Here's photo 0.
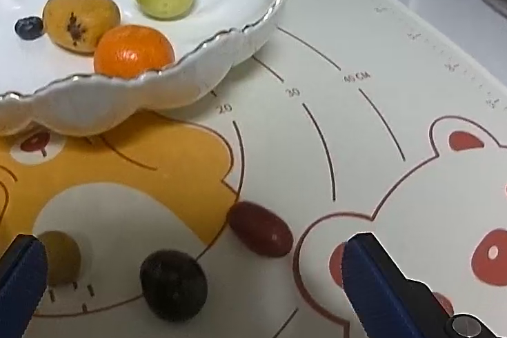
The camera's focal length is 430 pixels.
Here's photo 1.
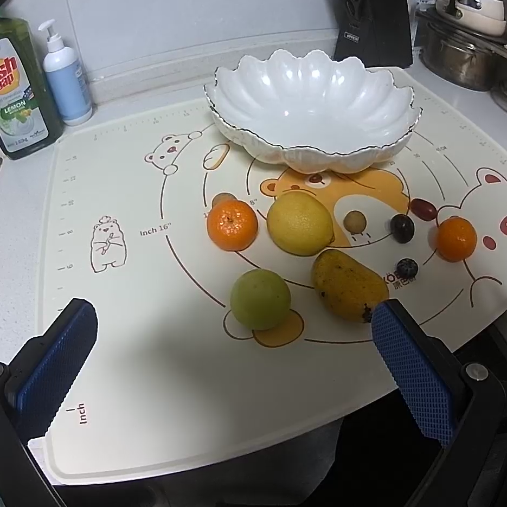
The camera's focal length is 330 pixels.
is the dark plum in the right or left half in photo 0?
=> left
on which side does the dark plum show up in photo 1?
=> right
